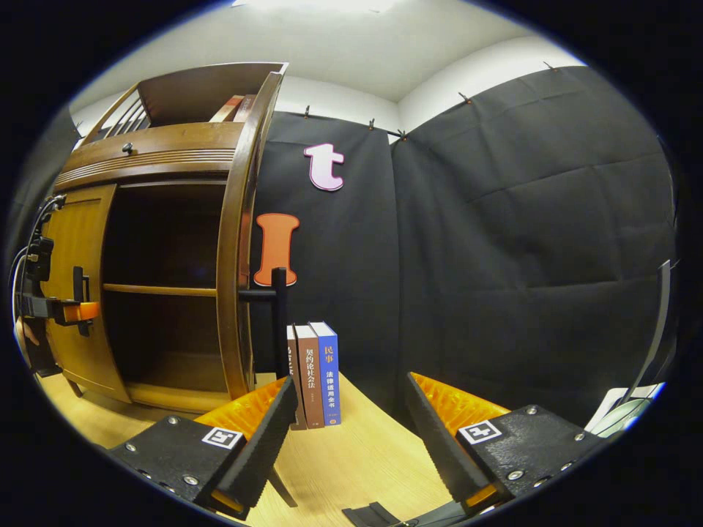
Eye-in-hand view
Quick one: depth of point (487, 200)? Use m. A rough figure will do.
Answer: 0.67 metres
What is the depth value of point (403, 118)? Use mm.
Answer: 1789 millimetres
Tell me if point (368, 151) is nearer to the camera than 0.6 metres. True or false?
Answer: False
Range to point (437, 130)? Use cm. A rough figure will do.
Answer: 88 centimetres
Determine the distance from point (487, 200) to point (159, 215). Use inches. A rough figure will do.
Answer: 41 inches
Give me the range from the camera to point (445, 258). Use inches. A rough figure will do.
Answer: 32 inches
